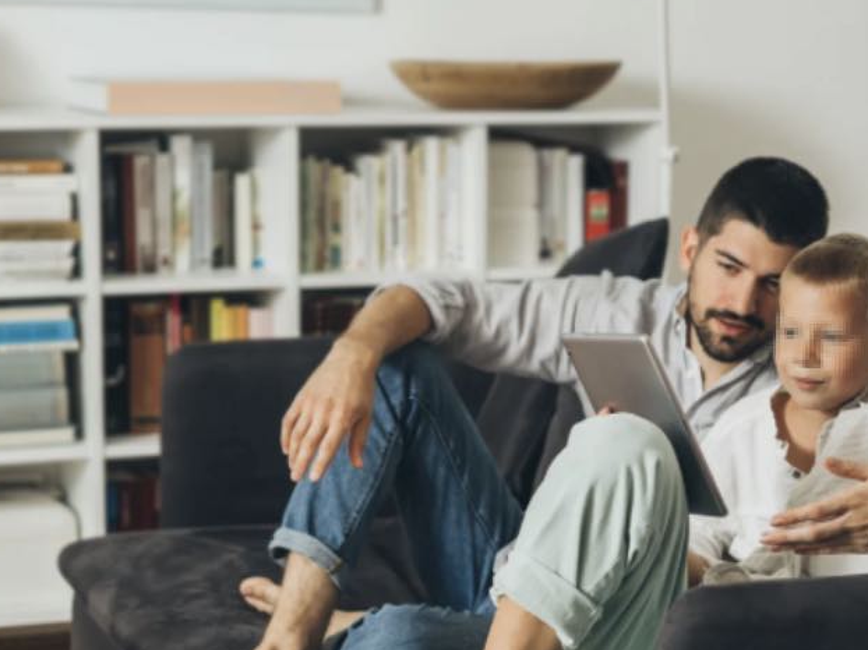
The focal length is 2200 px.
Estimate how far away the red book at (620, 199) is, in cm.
433.2
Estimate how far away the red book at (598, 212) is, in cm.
429.7
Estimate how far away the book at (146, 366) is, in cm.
402.7
